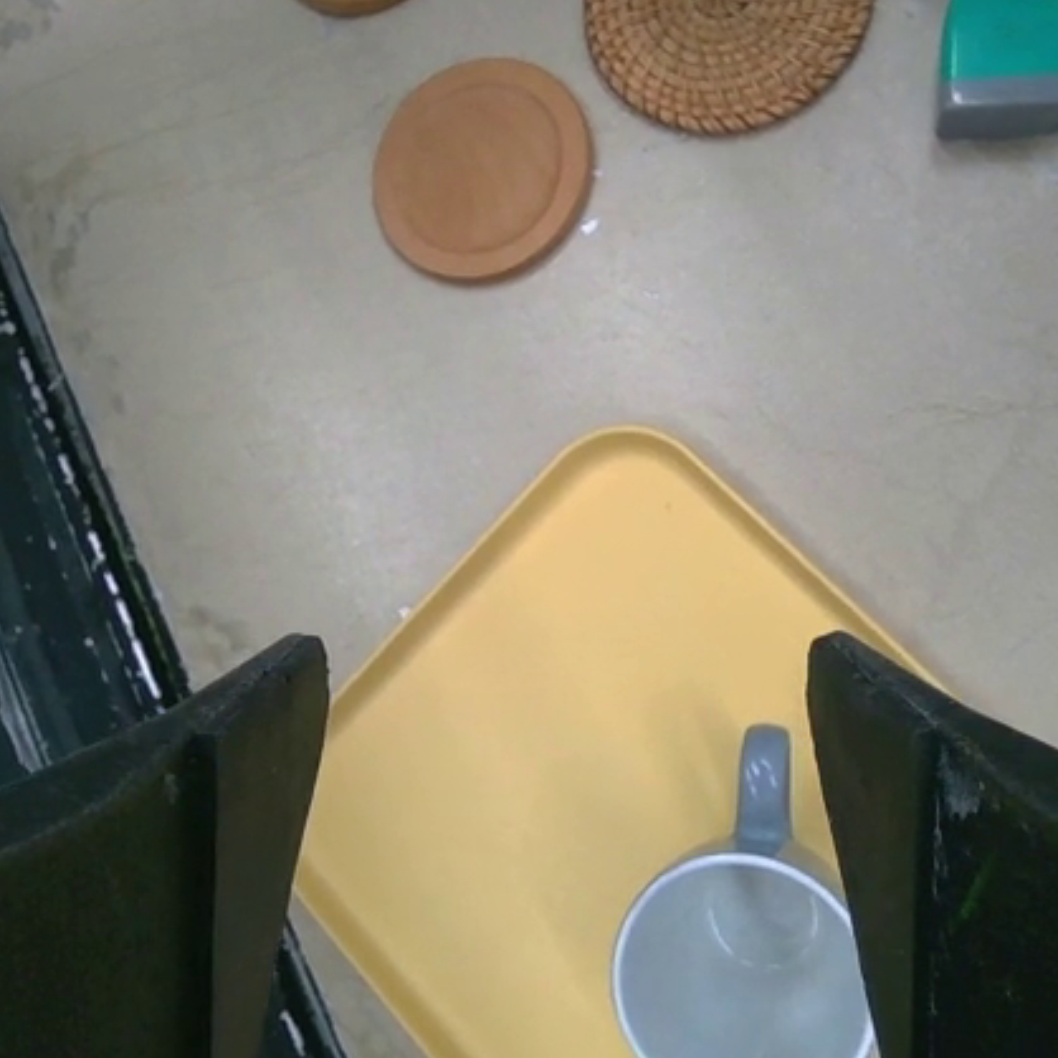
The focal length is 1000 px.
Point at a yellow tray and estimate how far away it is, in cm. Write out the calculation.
Location: (537, 740)
Opposite edges: (417, 1040), (837, 587)
Size in pixels = √((837 − 417)² + (1040 − 587)²) = 618 px
Real size ≈ 22.3 cm
Depth = focal length × real size / size in pixels = 1000 × 22.3 / 618 = 36.1 cm
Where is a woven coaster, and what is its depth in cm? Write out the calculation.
Location: (722, 26)
Opposite edges: (585, 29), (864, 29)
Size in pixels = 864 − 585 = 279 px
Real size ≈ 10.4 cm
Depth = focal length × real size / size in pixels = 1000 × 10.4 / 279 = 37.3 cm
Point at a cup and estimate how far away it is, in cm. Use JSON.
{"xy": [740, 993], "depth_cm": 31.5}
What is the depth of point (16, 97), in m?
0.456
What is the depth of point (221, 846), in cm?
10.5
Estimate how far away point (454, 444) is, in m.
0.387
